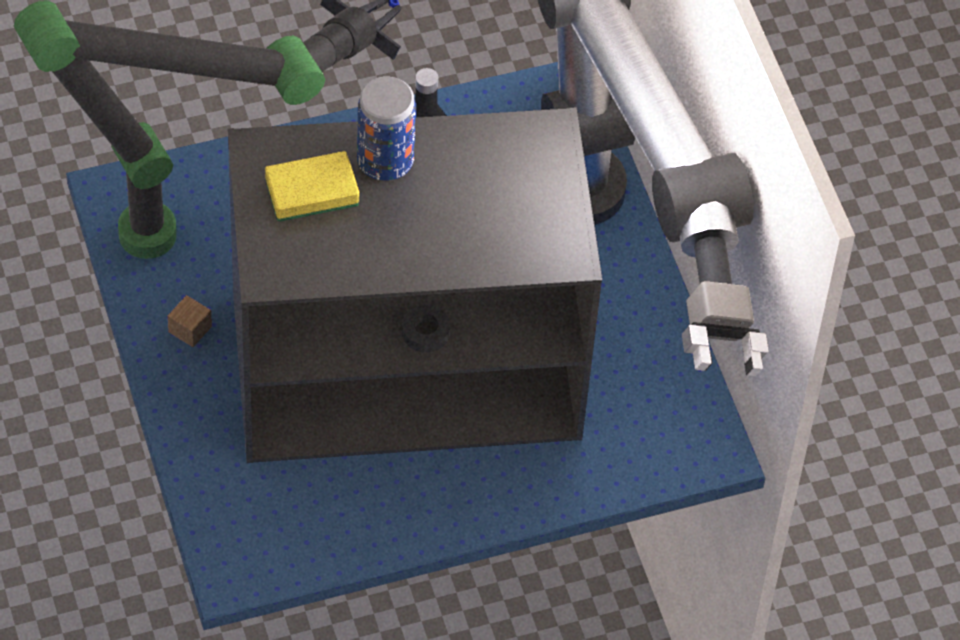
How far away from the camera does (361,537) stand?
458.1cm

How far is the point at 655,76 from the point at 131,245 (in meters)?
0.784

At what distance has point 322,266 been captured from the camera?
4352mm

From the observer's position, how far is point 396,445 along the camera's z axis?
4.651 m

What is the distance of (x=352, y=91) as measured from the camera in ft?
19.986

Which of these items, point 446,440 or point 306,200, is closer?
point 306,200

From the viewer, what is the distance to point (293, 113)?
606.0 centimetres

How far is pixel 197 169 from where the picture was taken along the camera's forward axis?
4900 mm

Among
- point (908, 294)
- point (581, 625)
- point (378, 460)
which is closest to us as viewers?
point (378, 460)

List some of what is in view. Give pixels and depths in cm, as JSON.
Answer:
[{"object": "sponge", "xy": [312, 186], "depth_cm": 438.4}]

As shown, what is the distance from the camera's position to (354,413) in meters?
4.677

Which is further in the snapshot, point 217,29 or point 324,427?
point 217,29

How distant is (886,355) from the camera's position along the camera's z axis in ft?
19.127

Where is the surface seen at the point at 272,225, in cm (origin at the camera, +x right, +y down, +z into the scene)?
(-26.1, -11.9, 438.4)

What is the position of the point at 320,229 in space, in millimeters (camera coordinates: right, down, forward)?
(-201, -114, 4383)

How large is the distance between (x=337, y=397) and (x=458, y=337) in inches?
9.67

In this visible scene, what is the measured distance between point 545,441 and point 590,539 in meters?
0.963

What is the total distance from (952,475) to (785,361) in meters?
1.247
